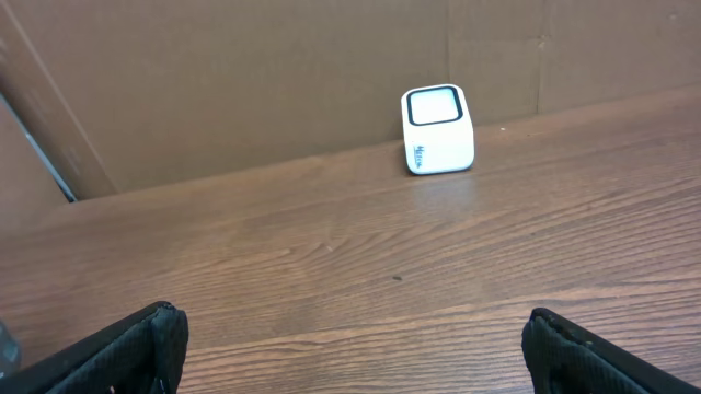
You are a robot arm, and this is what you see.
Of the two, the spot at pixel [338, 315] and the spot at pixel [174, 85], the one nearest the camera is the spot at pixel [338, 315].
The spot at pixel [105, 60] appears at a camera distance of 58.7 centimeters.
Of the spot at pixel [99, 18] and the spot at pixel [294, 268], the more distant from the viewpoint is the spot at pixel [99, 18].
The spot at pixel [338, 296] sits 33.7 centimeters from the camera.
The segment joining the spot at pixel [105, 60] and the spot at pixel [338, 315] has a length of 58.6 centimeters.
The range from the camera to the spot at pixel [620, 205] is 37.1 centimeters.
